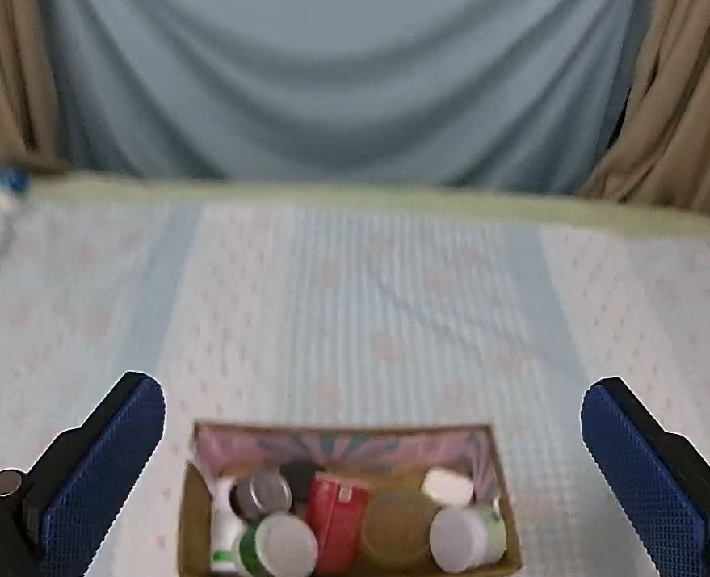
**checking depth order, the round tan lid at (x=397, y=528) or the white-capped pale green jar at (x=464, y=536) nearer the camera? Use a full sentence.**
Of the round tan lid at (x=397, y=528) and the white-capped pale green jar at (x=464, y=536), the camera is closer to the white-capped pale green jar.

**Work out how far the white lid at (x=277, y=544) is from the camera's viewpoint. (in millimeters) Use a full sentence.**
In this image, the depth of the white lid at (x=277, y=544) is roughly 391 mm.

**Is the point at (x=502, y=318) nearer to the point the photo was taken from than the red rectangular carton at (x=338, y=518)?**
No

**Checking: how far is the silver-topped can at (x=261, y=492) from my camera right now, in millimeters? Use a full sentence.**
Looking through the camera, the silver-topped can at (x=261, y=492) is about 436 mm away.

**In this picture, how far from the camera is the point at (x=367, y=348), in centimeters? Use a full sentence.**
Measured from the camera, the point at (x=367, y=348) is 63.5 cm away.

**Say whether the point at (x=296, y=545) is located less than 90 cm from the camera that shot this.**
Yes

